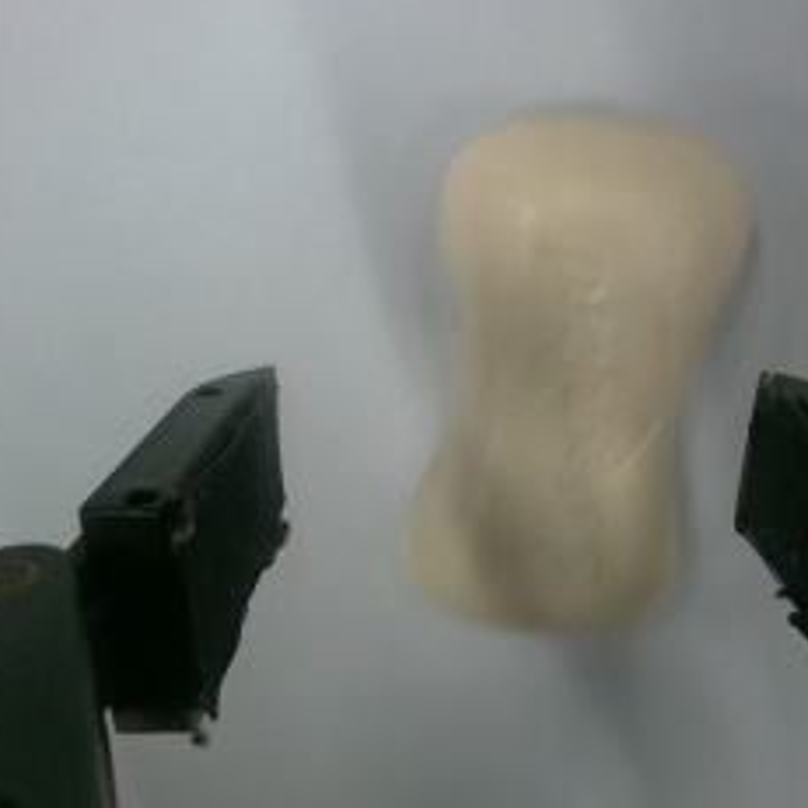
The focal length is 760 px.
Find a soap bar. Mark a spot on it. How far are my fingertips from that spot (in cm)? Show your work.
Where the fingertips would meet: pixel (495, 446), depth ≈ 11.2 cm
Soap bar: pixel (592, 201), depth ≈ 11.5 cm
Ahead = object depth − fingertip depth = 11.5 − 11.2 = 0.3 cm
Right of the fingertips ≈ 1.5 cm
Down from the fingertips ≈ -3.7 cm
Distance = √(ahead² + right² + down²) = √(0.3² + 1.5² + (-3.7)²) = 4.0 cm
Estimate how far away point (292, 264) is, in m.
0.151
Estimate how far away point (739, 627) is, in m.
0.172
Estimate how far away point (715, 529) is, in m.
0.165
